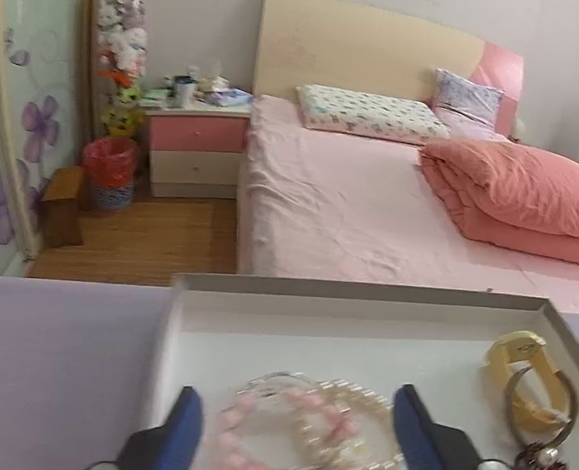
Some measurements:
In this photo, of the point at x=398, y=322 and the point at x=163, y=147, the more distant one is the point at x=163, y=147.
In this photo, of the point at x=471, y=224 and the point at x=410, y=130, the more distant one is the point at x=410, y=130.
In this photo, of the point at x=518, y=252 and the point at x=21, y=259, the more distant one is the point at x=21, y=259.
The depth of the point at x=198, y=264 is 1.50 m.
